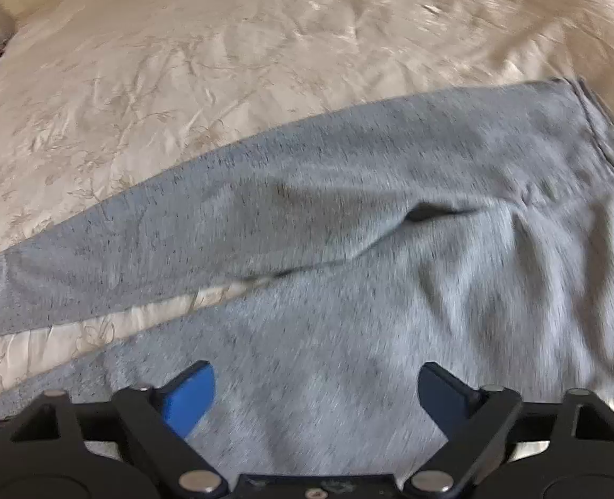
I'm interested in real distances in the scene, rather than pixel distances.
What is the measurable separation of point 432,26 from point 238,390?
21.18 inches

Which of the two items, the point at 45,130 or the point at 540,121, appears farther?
the point at 45,130

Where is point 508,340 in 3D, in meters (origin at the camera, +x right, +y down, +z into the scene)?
(0.157, 0.068, 0.276)

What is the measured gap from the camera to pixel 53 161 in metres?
0.534

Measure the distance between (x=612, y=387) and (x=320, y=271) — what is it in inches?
10.38

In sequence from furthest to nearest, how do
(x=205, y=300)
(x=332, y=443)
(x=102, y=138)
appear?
1. (x=102, y=138)
2. (x=205, y=300)
3. (x=332, y=443)

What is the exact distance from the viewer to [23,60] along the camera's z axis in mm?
867

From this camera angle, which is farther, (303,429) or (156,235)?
(156,235)

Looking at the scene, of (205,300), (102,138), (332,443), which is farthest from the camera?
(102,138)

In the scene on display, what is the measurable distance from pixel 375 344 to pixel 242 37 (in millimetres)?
531

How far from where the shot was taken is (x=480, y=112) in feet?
1.225

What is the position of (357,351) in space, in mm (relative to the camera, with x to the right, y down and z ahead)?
(38, 76, 292)

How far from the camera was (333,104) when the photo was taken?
1.486 ft

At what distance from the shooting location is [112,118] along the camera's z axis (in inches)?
21.49

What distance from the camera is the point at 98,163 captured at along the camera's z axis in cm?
49.4

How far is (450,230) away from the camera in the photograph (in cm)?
30.9

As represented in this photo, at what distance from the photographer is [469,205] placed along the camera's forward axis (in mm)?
314

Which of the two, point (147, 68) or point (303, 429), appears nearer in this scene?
point (303, 429)

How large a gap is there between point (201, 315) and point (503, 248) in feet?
0.864

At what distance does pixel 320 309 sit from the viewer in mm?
313

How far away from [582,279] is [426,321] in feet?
0.481

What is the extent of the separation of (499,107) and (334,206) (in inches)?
8.59

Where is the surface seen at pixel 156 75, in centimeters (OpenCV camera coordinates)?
(-24.6, -28.8, 57.8)
